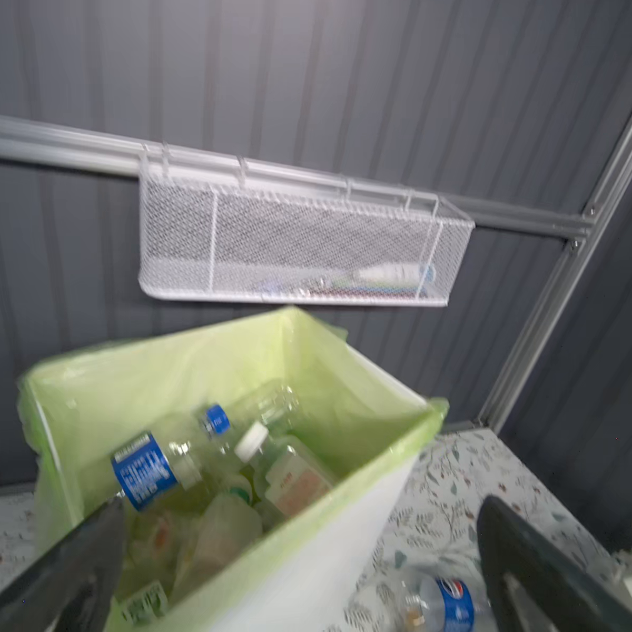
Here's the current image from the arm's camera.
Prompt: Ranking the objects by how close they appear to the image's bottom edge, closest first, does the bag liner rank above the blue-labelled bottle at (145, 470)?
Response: No

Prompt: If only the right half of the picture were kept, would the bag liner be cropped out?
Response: Yes

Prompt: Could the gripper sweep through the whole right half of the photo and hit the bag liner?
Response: No

